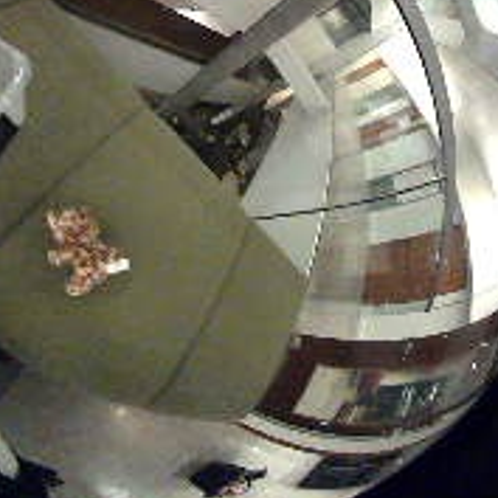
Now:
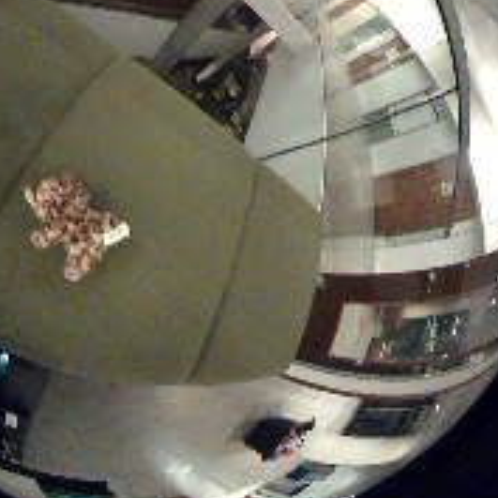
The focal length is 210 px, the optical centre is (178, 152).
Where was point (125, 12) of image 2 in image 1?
[155, 48]
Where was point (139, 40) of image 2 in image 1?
[163, 78]
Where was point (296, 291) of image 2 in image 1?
[268, 345]
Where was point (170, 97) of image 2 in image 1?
[184, 153]
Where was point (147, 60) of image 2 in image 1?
[167, 97]
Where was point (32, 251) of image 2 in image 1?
[41, 264]
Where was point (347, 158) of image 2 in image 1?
[345, 223]
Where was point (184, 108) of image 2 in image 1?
[195, 164]
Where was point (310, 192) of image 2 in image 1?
[300, 255]
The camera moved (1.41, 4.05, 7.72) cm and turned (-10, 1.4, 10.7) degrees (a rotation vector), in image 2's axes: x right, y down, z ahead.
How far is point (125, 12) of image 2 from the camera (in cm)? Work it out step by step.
Match in image 1: (155, 48)
Lens distortion: too large to triangulate
Depth by eye ≈ 395.6 cm
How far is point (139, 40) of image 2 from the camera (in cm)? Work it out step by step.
Match in image 1: (163, 78)
Lens distortion: too large to triangulate
Depth by eye ≈ 494.4 cm
